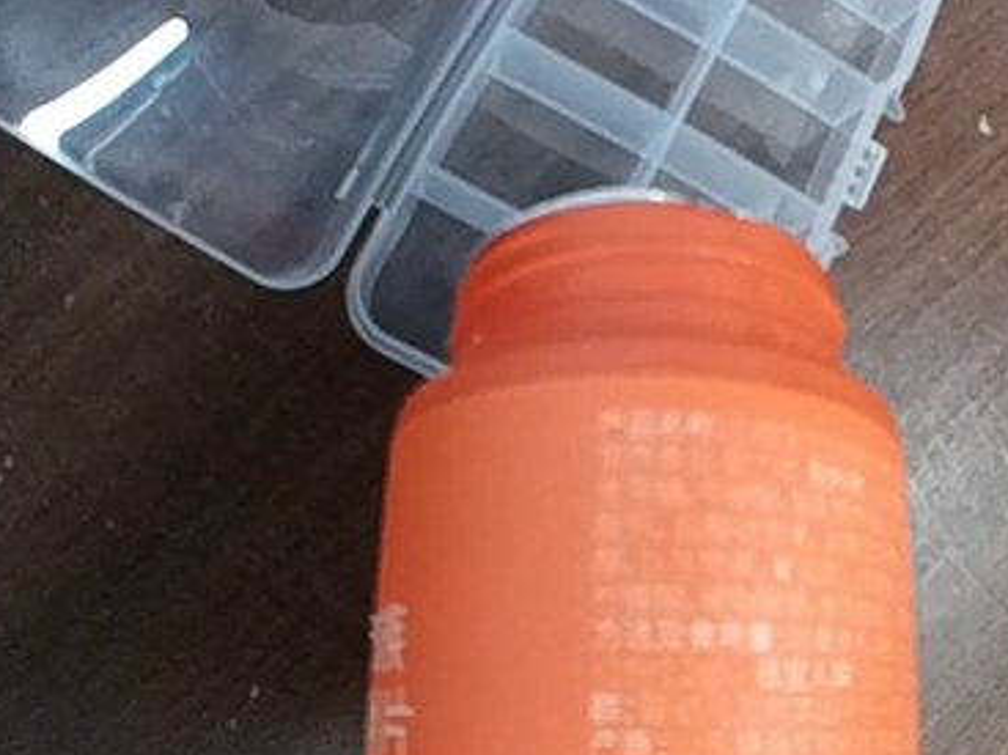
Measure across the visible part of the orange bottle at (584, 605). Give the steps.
True size ≈ 4.6 cm
Edge pixels: (377, 605), (910, 605)
Apparent size = 910 - 377 = 533 px
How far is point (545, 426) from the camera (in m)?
0.071
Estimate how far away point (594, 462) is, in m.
0.069
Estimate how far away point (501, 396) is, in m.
0.074
